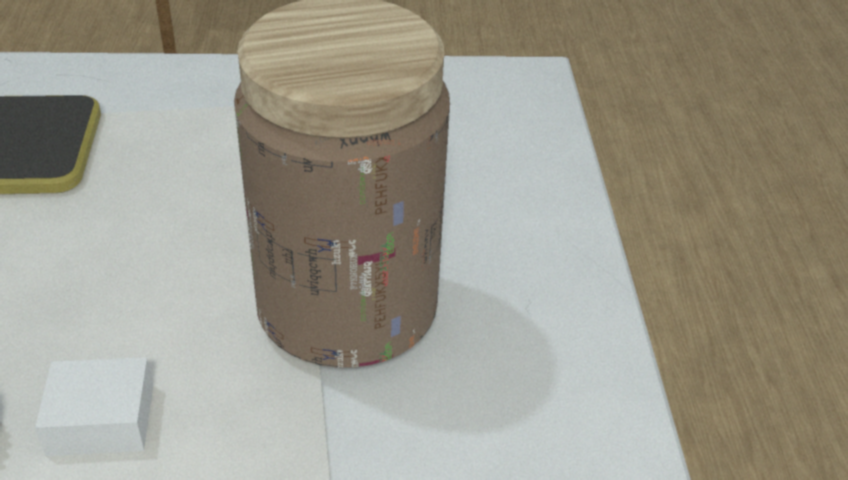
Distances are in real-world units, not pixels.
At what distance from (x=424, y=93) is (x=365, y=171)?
0.096 ft

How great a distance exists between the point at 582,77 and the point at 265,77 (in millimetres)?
2052

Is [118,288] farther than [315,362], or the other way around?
[118,288]

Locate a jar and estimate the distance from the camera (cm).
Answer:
(343, 176), 29.6 cm

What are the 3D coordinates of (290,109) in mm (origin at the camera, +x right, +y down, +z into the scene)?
(-39, -38, 286)

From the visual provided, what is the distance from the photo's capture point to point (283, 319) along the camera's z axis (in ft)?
1.136

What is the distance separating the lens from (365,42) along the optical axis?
305mm

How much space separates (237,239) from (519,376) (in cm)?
13.3

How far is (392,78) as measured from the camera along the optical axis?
290 millimetres

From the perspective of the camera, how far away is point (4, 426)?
0.336 meters

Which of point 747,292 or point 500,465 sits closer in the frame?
point 500,465

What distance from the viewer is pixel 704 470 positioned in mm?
1460

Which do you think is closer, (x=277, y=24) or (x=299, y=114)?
(x=299, y=114)

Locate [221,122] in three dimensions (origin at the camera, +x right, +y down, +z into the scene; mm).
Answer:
(-98, -57, 475)

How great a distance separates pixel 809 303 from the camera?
5.694 ft

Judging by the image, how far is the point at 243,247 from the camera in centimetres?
40.8

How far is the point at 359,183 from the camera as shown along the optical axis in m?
0.298

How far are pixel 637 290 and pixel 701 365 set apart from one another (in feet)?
0.623
